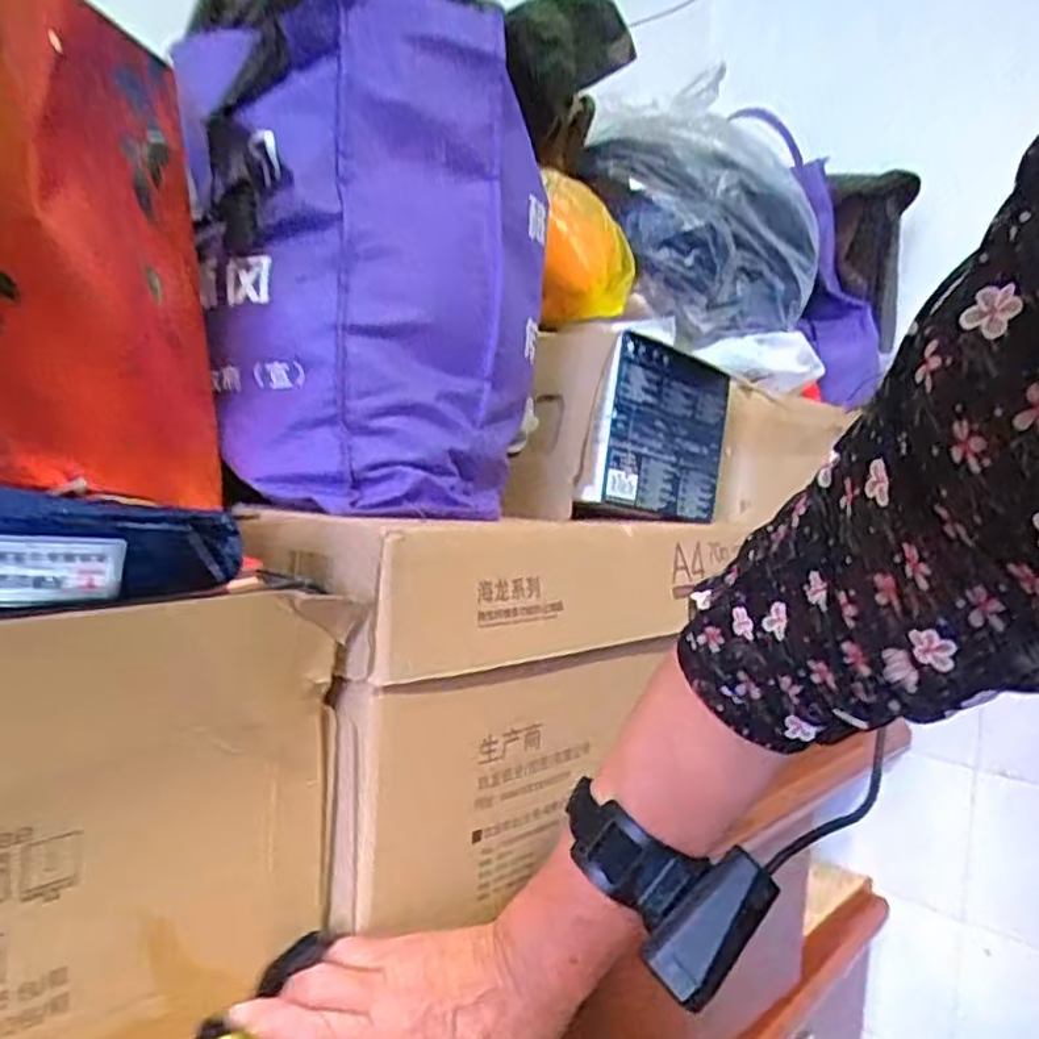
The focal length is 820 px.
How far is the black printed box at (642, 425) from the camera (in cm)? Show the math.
Edges: (662, 341), (637, 519)
Real span ≈ 15.4 cm
Span in the image = √((662 - 637)² + (519 - 341)²) = 180 px
Distance = focal length · real span / span in the image = 820 · 15.4 / 180 = 70.2 cm
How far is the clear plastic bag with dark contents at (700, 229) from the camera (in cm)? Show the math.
Edges: (656, 99), (785, 394)
Real span ≈ 32.5 cm
Span in the image = √((785 - 656)² + (394 - 99)²) = 322 px
Distance = focal length · real span / span in the image = 820 · 32.5 / 322 = 82.8 cm
